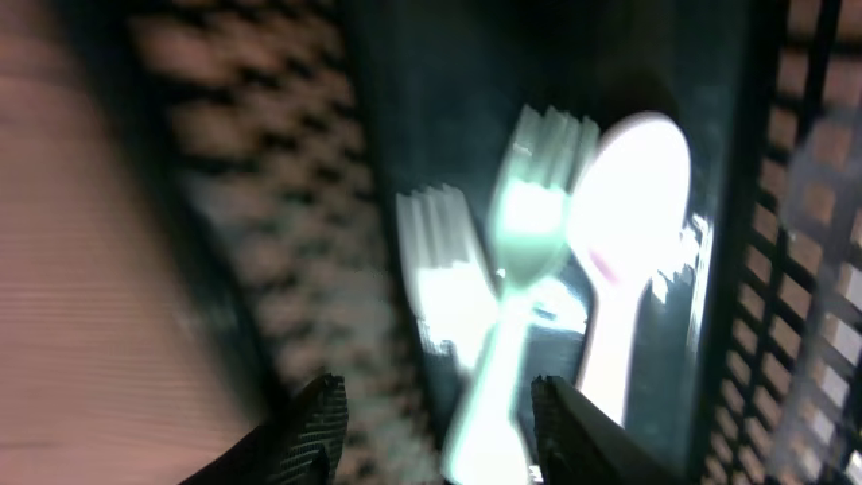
Does the white spoon seen at (629, 197) lie left or right of the jaws?
a: right
b: left
Answer: a
Project the fingertip-to-white spoon seen at (629, 197) vector onto the approach axis: how long is it?
a: 3 cm
b: 6 cm
c: 2 cm
d: 4 cm
Answer: b
If the hand keeps moving straight where it points, how far until the fingertips are level with the white fork seen at (447, 282)?
a: 3 cm
b: 5 cm
c: 10 cm
d: 7 cm
Answer: d
Verify: TCP axis passes within 3 cm of the white fork seen at (447, 282).
a: Yes
b: No
Answer: a
